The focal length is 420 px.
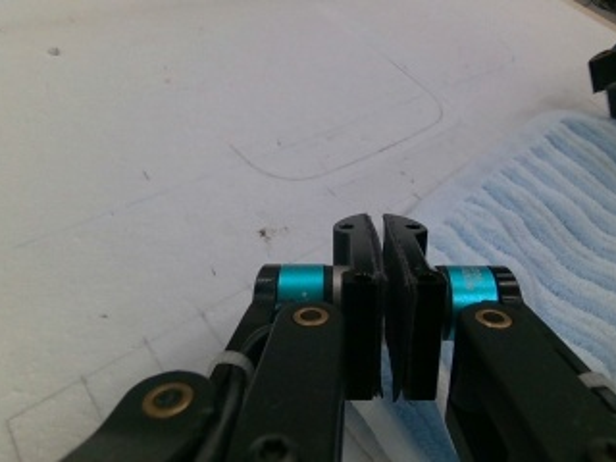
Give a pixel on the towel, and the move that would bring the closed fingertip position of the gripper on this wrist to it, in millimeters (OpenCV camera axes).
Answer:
[599,251], offset (124, 2, 79)

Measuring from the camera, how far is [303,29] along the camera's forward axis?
0.293 m

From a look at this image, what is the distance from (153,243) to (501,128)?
8.74 inches

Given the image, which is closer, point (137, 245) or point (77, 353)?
point (77, 353)

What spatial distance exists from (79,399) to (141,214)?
0.072 metres

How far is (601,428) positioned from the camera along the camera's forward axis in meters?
0.047

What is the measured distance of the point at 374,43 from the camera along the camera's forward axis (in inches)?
11.83

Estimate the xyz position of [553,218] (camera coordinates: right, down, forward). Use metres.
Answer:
(0.122, -0.006, 0.200)

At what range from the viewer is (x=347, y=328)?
0.081 metres

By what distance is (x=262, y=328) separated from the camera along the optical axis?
0.076 meters

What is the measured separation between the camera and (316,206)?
0.191 m

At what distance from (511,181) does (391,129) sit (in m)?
0.072

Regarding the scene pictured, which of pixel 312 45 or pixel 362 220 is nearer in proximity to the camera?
pixel 362 220

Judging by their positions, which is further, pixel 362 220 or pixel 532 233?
pixel 532 233

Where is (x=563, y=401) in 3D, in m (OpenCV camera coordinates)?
(0.033, 0.022, 0.051)

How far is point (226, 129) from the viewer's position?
0.213m

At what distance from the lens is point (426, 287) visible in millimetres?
76

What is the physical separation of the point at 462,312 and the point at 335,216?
0.400 feet
